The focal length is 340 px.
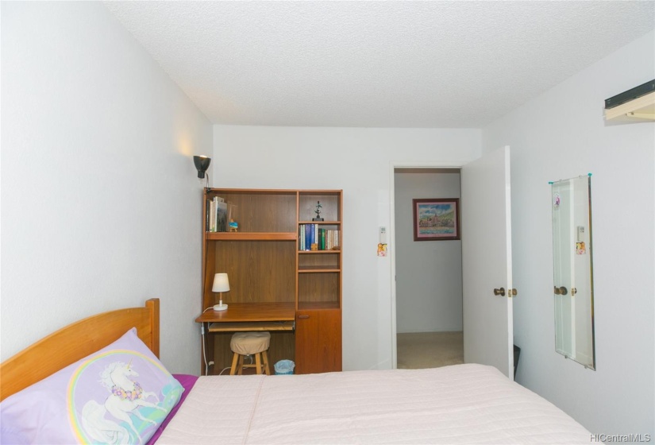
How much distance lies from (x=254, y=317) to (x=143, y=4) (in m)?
2.11

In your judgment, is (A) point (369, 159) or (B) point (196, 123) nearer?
(B) point (196, 123)

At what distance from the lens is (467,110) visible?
2.95 meters

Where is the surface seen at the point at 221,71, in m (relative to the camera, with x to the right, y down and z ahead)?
(-0.68, -0.97, 2.20)

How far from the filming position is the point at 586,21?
1662 mm

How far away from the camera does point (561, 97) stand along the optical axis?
7.76 feet

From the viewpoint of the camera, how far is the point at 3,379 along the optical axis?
95cm

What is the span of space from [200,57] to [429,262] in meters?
3.85

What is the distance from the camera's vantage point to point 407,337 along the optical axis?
4590mm

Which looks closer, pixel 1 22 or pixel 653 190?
pixel 1 22

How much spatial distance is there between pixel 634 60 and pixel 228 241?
3.14 meters

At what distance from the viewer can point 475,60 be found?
6.75 ft

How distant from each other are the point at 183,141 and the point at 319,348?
204 centimetres

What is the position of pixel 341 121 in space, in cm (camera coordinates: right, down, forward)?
(14, -95, 324)

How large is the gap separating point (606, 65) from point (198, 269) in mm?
3131

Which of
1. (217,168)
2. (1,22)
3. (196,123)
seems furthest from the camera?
(217,168)

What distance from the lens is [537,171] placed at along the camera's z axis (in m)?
2.62

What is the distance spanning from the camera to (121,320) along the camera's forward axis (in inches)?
60.8

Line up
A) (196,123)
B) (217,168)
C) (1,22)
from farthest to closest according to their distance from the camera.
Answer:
(217,168) > (196,123) > (1,22)

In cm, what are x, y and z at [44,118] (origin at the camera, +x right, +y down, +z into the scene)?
(-97, -36, 117)

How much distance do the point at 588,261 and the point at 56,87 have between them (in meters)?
2.83

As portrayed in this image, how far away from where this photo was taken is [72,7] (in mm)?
1332

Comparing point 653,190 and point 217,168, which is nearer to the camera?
point 653,190
